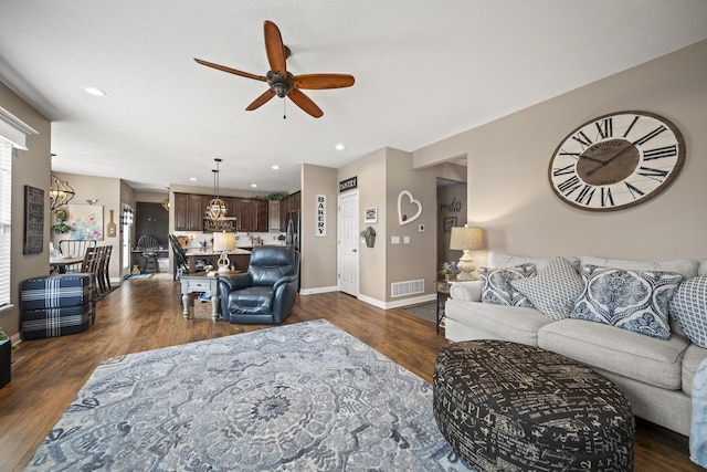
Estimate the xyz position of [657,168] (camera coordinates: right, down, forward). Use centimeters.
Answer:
(253, -56, 221)

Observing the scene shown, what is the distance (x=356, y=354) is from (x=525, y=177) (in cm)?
273

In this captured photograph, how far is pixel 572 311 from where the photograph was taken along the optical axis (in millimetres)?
2201

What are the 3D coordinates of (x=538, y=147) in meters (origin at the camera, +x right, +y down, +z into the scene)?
(2.06, -0.99, 2.96)

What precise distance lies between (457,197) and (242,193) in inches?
258

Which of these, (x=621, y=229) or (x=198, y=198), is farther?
(x=198, y=198)

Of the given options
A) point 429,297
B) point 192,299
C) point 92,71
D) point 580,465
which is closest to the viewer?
point 580,465

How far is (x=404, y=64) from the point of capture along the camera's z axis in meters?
2.30

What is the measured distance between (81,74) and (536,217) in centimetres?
475

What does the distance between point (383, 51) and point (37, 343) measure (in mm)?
4525

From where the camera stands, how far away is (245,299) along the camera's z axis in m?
3.48

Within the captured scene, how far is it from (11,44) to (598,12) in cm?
428

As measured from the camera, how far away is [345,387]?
2.06m

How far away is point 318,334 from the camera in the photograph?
3.15 m

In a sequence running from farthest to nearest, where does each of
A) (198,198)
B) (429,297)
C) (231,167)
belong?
1. (198,198)
2. (231,167)
3. (429,297)

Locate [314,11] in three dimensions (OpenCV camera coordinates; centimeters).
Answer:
(-26, -148, 175)

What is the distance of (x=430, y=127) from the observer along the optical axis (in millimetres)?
3627

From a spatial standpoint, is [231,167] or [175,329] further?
[231,167]

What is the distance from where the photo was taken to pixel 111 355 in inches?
102

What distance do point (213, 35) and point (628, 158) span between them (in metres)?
3.58

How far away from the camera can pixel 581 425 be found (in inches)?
44.0

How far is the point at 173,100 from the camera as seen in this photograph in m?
2.87

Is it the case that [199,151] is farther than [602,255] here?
Yes
